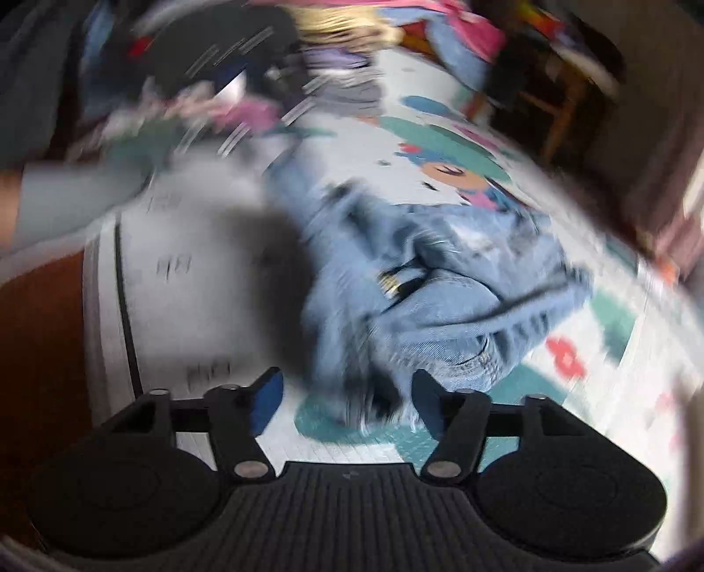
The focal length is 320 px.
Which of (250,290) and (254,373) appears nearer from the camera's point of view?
(254,373)

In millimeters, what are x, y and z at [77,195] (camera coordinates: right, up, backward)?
(-257, 97, -226)

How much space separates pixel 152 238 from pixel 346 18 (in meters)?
0.576

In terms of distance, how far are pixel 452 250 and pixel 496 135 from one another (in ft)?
3.665

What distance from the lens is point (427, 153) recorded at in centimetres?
58.2

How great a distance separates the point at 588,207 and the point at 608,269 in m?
0.439

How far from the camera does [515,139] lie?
1.143m

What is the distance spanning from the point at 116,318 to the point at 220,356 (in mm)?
82

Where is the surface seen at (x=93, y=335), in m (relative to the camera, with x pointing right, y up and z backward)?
(-0.166, -0.026, -0.170)

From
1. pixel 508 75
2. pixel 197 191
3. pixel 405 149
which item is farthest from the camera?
pixel 508 75

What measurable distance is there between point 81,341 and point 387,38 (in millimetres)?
733

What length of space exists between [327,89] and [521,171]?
0.547m

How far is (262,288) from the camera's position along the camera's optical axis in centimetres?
23.7

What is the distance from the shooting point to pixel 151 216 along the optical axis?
0.262m

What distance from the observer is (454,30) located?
2.540 feet

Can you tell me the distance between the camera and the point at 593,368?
0.899 ft

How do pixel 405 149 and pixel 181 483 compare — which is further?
pixel 405 149

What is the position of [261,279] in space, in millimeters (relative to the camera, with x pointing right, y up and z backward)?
(-62, 13, -243)

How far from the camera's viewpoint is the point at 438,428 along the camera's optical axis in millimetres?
97

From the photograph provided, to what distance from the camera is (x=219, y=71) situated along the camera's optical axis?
16.1cm

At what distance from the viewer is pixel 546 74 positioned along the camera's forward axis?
2.597 ft

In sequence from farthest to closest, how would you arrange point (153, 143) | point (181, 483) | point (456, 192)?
point (456, 192), point (153, 143), point (181, 483)
